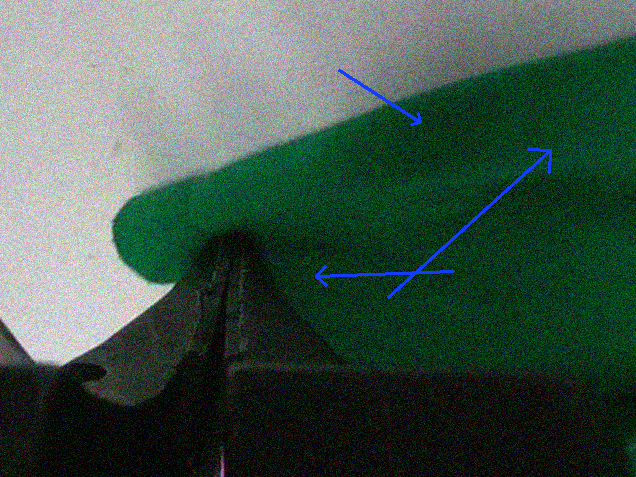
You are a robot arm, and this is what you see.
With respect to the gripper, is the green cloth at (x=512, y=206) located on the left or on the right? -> Right.
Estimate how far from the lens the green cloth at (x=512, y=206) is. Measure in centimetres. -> Roughly 12.0 cm.
